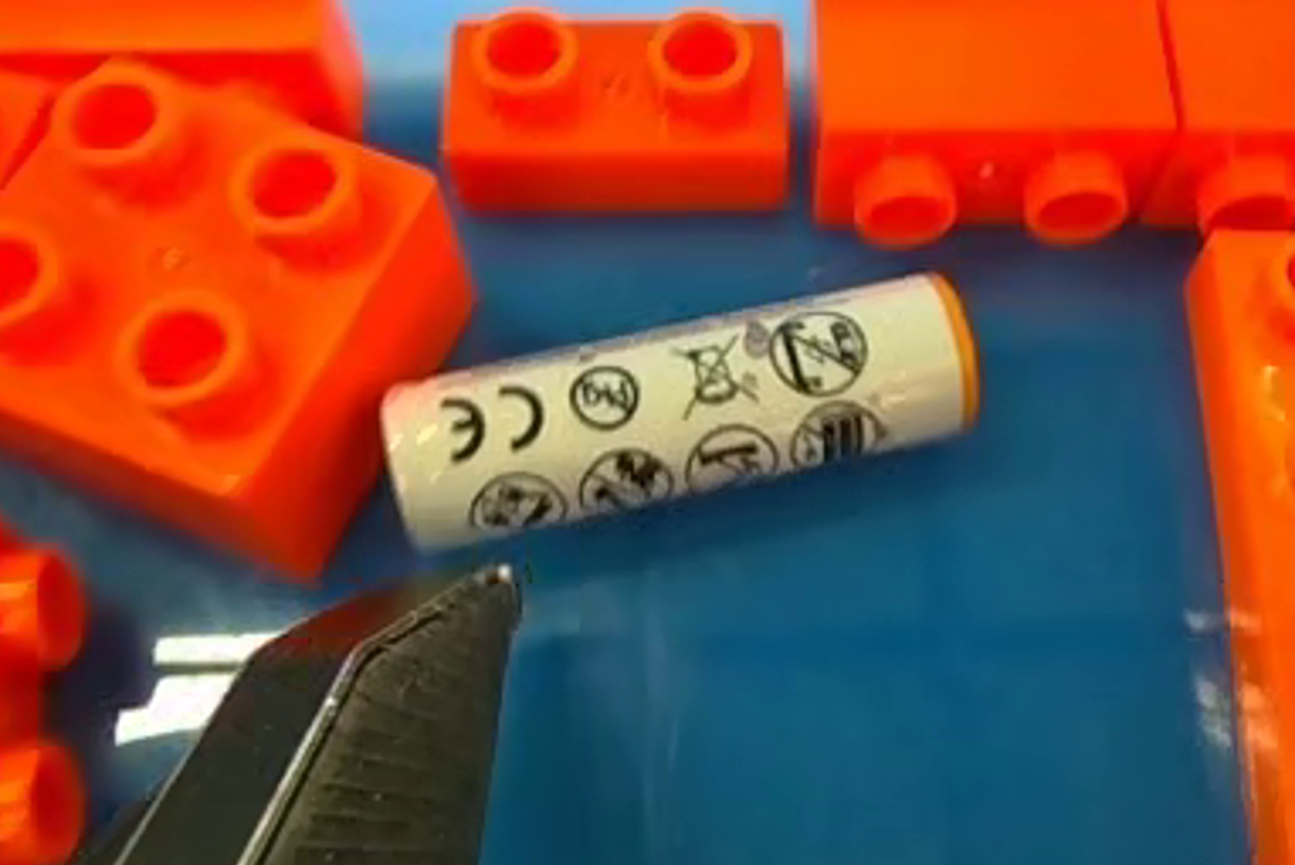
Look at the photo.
- How far is it from the battery located at <778, 391> over to the blue bin located at <869, 842>? Give it in centimetres. Reply in plain English.
- The estimated distance from the blue bin located at <869, 842> to the battery located at <778, 391> is 3.7 cm.
